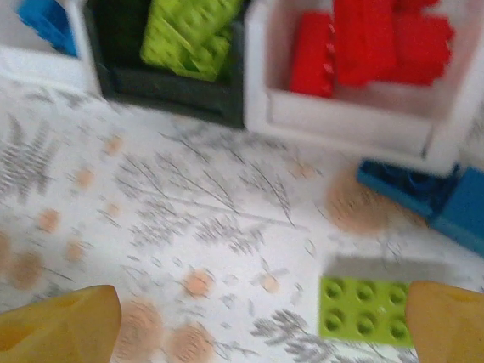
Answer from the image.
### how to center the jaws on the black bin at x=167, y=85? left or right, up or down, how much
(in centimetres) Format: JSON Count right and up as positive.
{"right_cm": -6.2, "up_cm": 3.1}

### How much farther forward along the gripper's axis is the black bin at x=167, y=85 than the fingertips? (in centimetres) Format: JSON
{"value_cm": 16.0}

